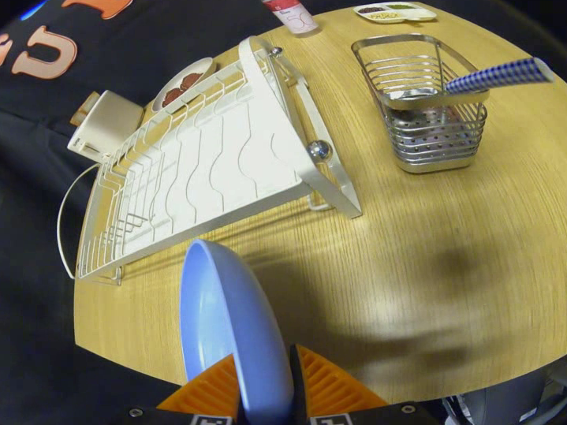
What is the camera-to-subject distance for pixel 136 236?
0.37 metres

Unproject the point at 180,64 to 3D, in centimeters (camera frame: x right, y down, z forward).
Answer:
(-29.5, -52.9, 61.1)

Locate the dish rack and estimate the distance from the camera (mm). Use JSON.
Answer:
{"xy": [199, 171], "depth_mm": 334}

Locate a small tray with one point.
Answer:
(395, 11)

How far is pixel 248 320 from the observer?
9.4 centimetres

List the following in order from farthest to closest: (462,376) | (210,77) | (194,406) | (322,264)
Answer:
(210,77) → (322,264) → (462,376) → (194,406)

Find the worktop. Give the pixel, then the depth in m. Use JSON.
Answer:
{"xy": [468, 266], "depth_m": 0.145}

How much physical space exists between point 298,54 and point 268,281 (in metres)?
0.41

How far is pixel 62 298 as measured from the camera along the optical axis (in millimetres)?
695

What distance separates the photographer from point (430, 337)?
13.9 centimetres

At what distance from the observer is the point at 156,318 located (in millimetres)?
280

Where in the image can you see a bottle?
(286, 5)

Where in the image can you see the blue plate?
(231, 329)

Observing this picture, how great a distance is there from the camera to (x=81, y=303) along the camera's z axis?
458mm

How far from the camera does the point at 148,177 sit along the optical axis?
40.5 cm

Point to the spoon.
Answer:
(471, 84)

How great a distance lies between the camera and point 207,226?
0.19 m

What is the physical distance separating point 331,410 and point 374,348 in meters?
0.11

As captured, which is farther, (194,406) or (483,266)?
(483,266)

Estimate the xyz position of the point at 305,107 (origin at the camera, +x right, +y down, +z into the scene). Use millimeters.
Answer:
(27, -141, 278)

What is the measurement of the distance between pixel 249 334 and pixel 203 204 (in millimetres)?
242

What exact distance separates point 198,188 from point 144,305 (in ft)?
0.66

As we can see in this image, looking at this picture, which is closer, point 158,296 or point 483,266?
point 483,266
